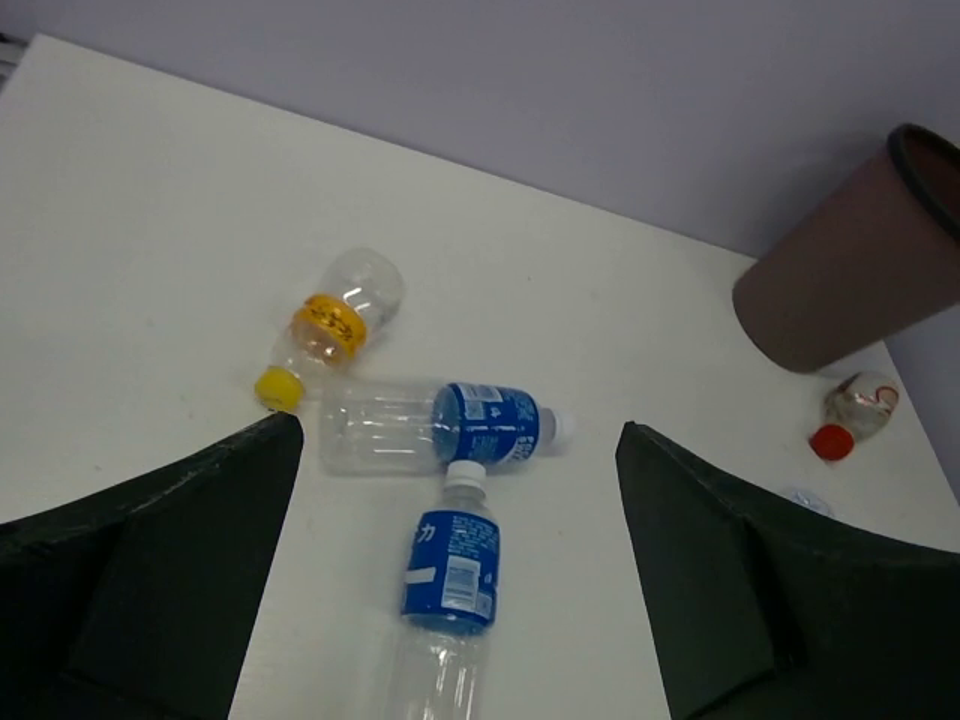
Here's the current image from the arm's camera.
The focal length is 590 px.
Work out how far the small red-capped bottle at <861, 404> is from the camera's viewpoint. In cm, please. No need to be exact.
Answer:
~69 centimeters
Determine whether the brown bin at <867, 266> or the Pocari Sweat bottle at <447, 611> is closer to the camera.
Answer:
the Pocari Sweat bottle
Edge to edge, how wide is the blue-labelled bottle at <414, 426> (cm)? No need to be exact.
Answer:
~6 centimeters
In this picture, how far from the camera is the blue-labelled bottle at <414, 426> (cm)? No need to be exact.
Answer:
~49 centimeters
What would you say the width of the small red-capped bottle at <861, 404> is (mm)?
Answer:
~66 millimeters
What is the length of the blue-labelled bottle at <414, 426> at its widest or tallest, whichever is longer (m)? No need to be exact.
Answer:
~0.21 meters
